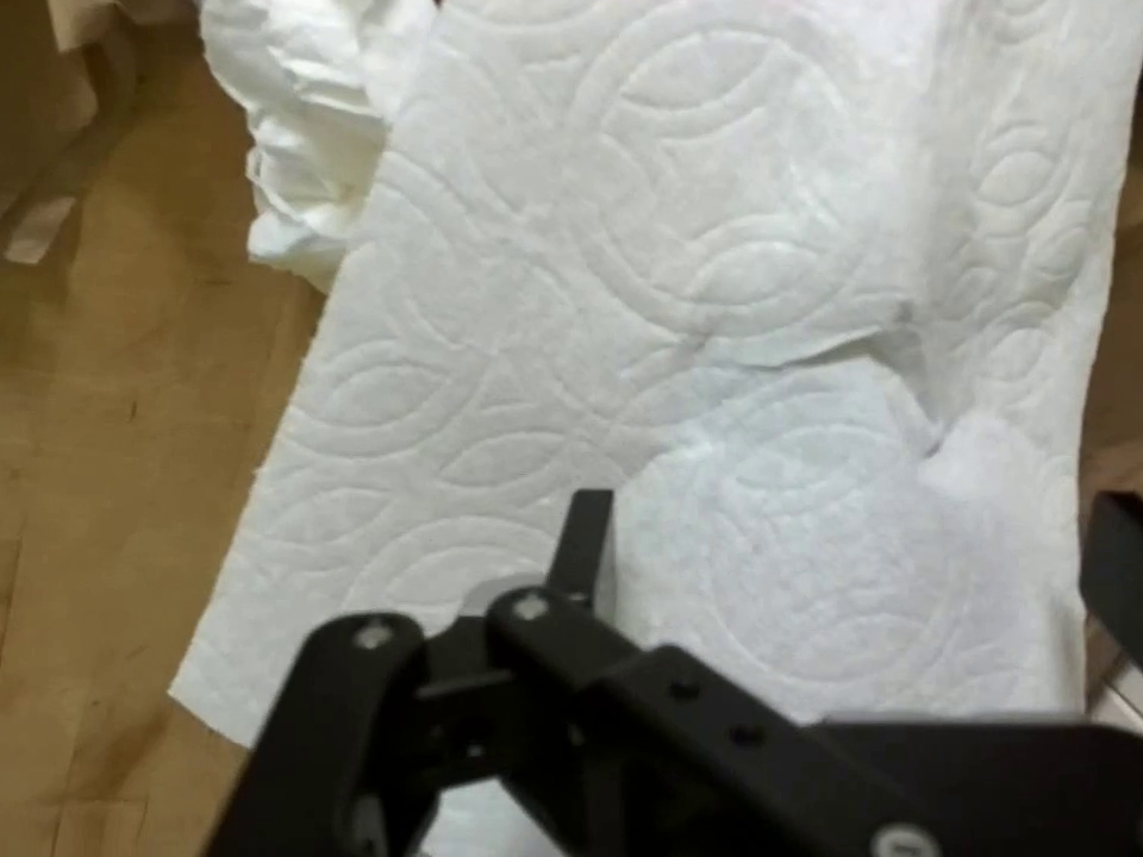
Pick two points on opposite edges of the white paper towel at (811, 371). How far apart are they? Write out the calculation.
True size: about 15.5 cm
Edges: (303, 371), (1087, 371)
Apparent size = 1087 - 303 = 784 px
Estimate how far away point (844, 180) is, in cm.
15.3
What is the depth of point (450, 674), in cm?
11.1
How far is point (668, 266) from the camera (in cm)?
15.5
